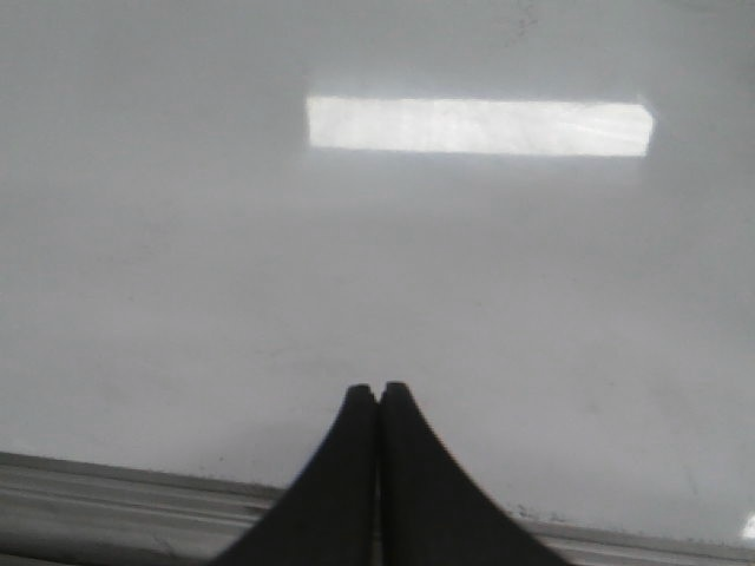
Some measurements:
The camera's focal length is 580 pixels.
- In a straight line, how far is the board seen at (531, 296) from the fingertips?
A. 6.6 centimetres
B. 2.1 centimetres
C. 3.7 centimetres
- A.
